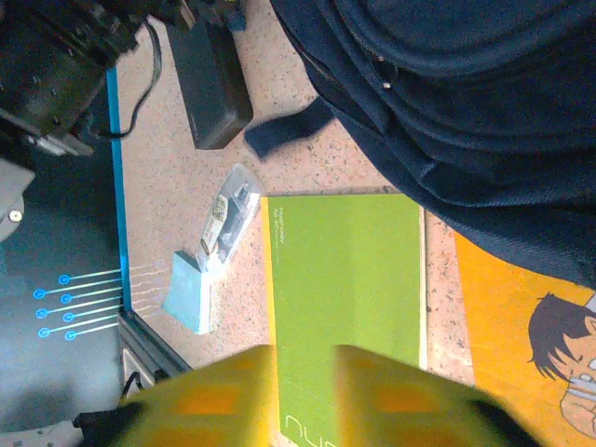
How far is the surface at (260,204) from where the picture was taken? A rough figure will do. Use a full sentence.
The z-distance from the camera to the surface at (260,204) is 0.32 metres.
Compute the depth of the surface at (172,402) in camera coordinates. A rough figure will do. Use a full sentence.
In this image, the depth of the surface at (172,402) is roughly 0.06 metres.
Quick one: how much further out is the surface at (138,101) than the surface at (165,413)? A rough figure will do. Use a full sentence.
The distance from the camera to the surface at (138,101) minus the distance to the surface at (165,413) comes out to 0.42 metres.
From the camera, how far is the surface at (421,231)? A rough figure will do. Use a full sentence.
The surface at (421,231) has a depth from the camera of 0.20 metres.
